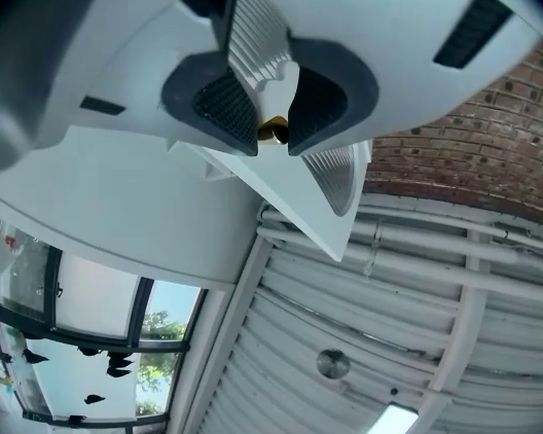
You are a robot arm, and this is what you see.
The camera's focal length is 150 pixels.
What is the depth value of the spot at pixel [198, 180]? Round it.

The depth is 116 cm.

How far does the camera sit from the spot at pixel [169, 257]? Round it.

Its depth is about 104 cm.

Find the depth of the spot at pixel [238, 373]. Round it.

About 120 cm from the camera.

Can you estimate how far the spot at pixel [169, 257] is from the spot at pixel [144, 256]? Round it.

Around 18 cm, point to point.

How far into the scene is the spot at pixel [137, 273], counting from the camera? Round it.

Roughly 86 cm from the viewpoint.

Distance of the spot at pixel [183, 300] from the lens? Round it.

It's 145 cm away.

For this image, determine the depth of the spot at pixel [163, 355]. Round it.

About 117 cm from the camera.

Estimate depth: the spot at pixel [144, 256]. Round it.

It's 90 cm away.

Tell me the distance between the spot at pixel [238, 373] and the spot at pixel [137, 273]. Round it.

approx 149 cm

